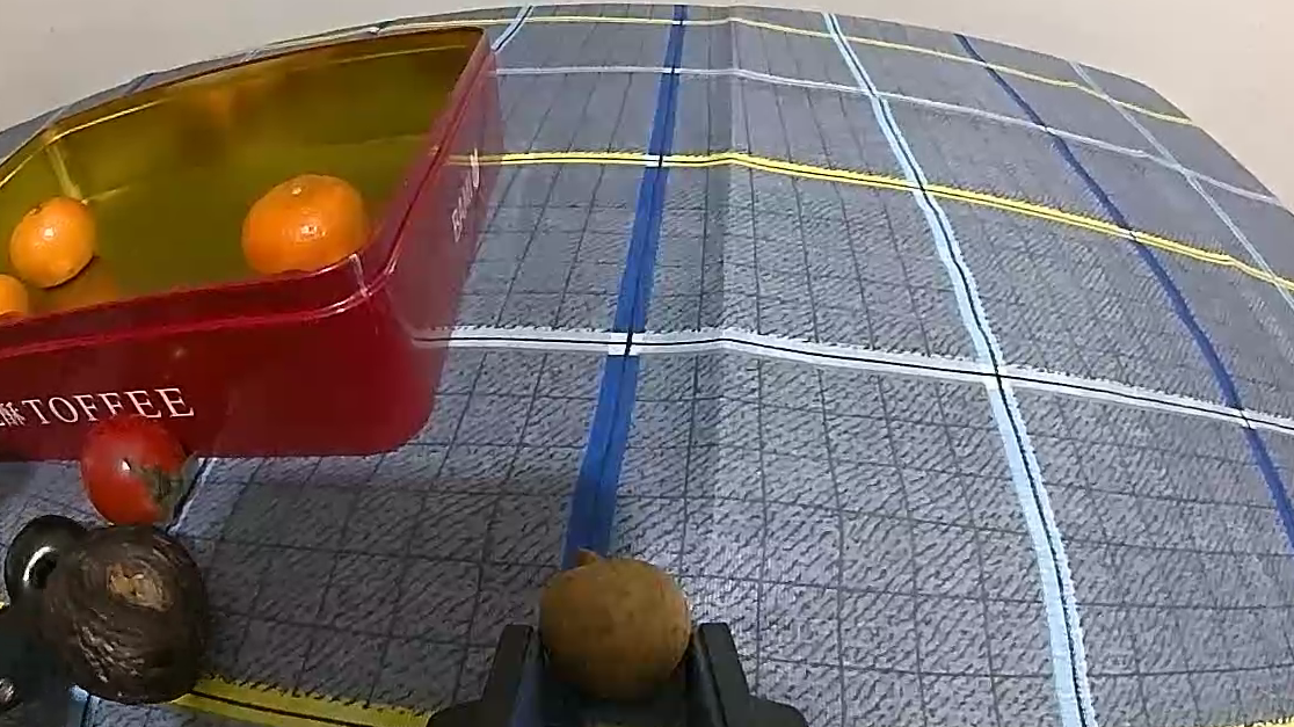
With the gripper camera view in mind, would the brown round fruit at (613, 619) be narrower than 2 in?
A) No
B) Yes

B

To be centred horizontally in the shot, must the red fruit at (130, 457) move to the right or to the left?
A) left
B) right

B

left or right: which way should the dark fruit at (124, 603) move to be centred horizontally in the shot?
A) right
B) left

A

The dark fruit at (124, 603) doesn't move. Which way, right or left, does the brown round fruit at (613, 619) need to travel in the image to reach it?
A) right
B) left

B

